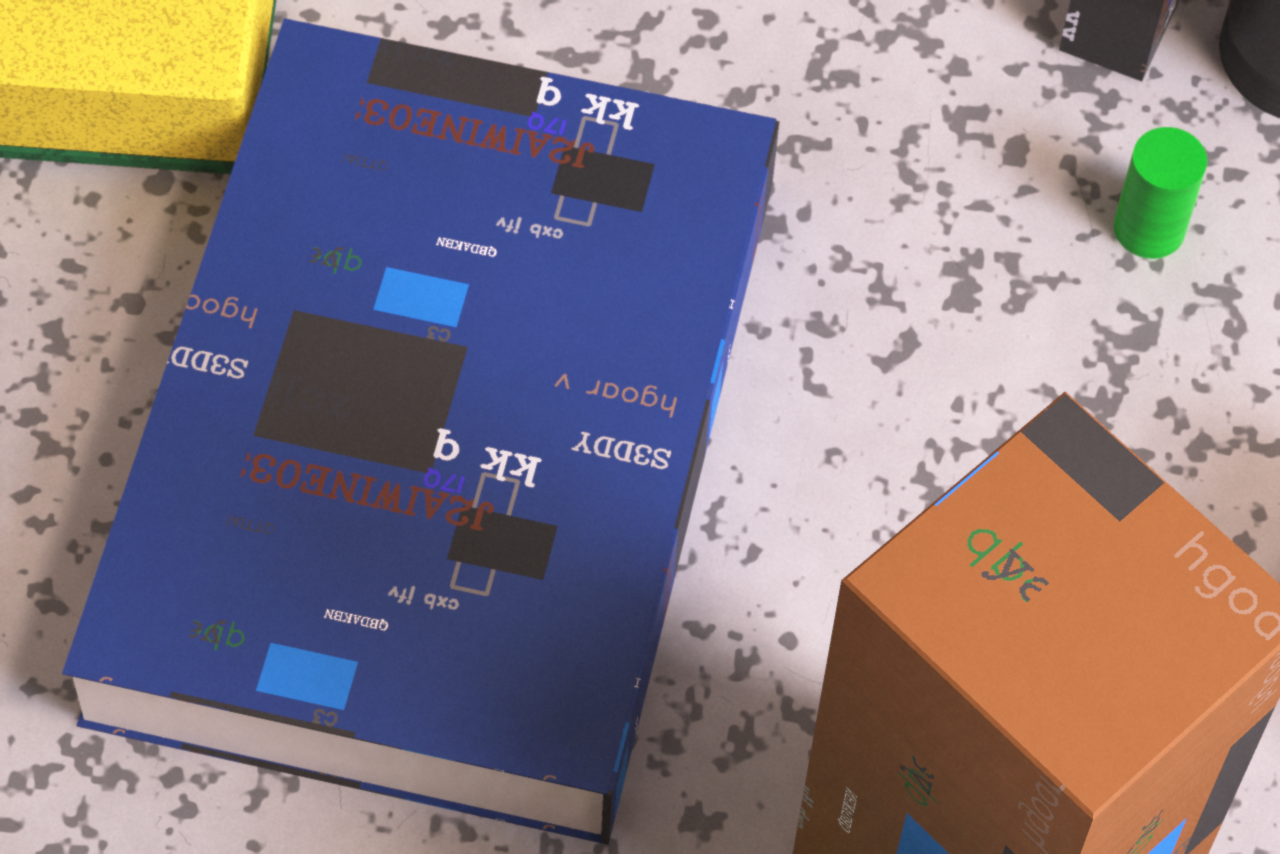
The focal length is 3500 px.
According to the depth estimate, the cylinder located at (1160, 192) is 96.6 cm from the camera.
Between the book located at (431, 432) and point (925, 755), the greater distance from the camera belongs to the book located at (431, 432).
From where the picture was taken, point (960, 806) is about 75.2 cm away.
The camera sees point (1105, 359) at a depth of 98.0 cm.
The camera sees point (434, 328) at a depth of 94.0 cm.
